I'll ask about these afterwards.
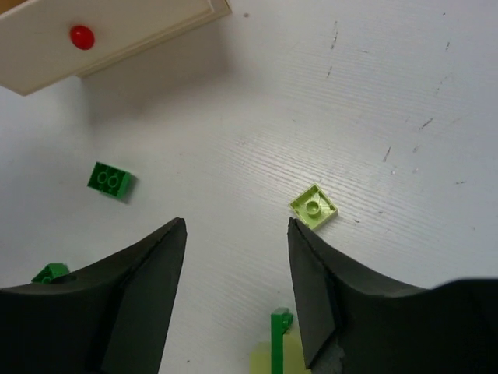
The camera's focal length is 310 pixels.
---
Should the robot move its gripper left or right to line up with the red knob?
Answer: left
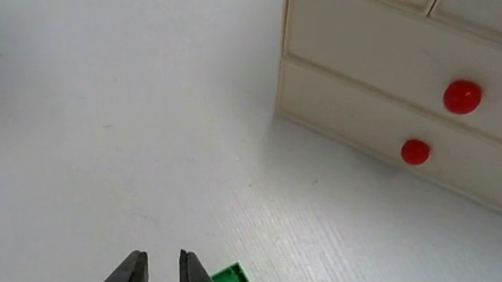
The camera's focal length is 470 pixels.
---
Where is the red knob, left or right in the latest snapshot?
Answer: right
